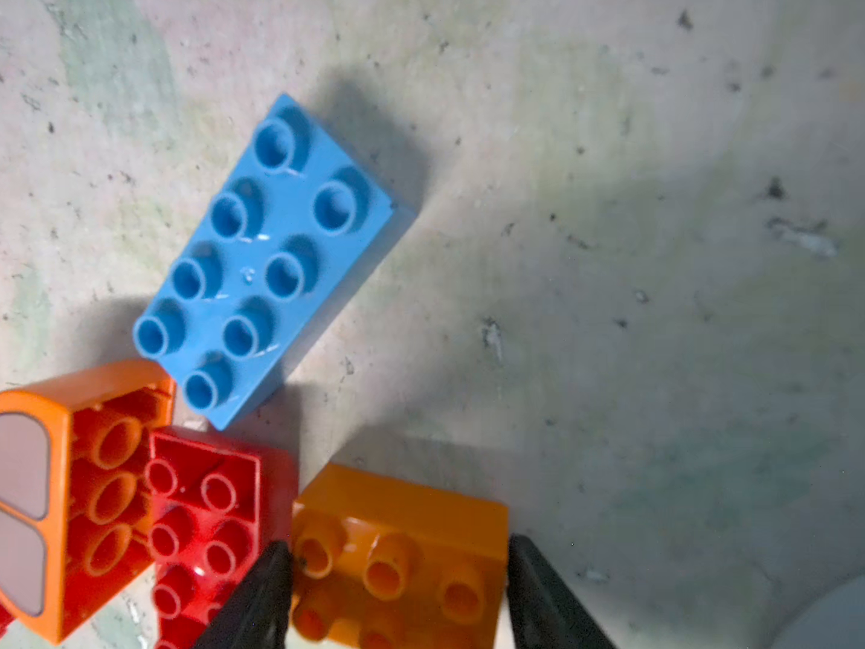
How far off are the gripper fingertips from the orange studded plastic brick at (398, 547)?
The separation between the fingertips and the orange studded plastic brick at (398, 547) measures 1.2 centimetres.
